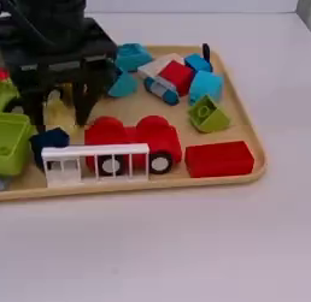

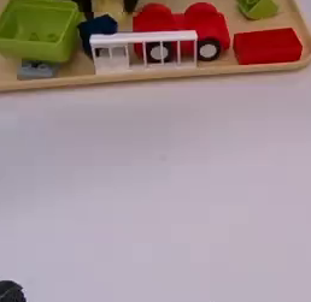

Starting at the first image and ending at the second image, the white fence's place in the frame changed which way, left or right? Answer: right
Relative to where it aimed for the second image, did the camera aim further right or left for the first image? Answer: right
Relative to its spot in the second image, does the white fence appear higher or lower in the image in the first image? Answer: lower
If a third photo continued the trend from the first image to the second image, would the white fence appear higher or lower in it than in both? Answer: higher
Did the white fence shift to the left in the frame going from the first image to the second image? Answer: no
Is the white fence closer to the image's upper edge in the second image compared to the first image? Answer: yes
